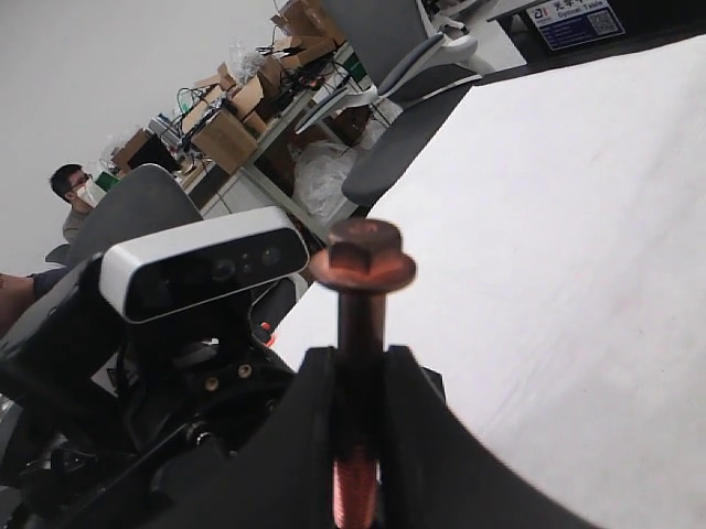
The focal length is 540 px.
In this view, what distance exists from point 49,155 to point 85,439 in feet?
11.145

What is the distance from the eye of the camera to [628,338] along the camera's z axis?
1.051ft

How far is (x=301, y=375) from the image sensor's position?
10.3 centimetres

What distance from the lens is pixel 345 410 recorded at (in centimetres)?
10.7

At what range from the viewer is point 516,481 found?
0.231ft

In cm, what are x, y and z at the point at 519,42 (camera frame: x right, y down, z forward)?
(21.7, -26.6, 73.5)

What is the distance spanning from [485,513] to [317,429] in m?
0.031

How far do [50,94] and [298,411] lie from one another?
11.633ft

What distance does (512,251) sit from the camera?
1.479 feet

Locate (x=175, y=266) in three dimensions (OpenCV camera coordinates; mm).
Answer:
(-58, 9, 173)

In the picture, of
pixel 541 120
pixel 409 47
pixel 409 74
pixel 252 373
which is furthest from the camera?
pixel 409 47

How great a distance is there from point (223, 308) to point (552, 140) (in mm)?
417

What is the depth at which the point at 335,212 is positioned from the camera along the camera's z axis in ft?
7.942

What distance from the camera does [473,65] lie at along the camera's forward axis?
152.4 centimetres

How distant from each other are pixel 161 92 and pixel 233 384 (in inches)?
134.34

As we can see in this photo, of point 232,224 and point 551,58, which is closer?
point 232,224

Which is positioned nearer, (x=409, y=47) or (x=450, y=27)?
(x=409, y=47)

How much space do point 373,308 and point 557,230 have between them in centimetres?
36.5

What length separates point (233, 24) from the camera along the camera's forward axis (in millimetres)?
3289

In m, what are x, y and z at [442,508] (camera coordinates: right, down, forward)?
(0.010, 0.031, 0.063)

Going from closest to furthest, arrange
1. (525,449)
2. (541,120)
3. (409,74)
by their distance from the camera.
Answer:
(525,449) → (541,120) → (409,74)

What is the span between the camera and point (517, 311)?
1.309 feet

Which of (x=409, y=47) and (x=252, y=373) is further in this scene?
(x=409, y=47)
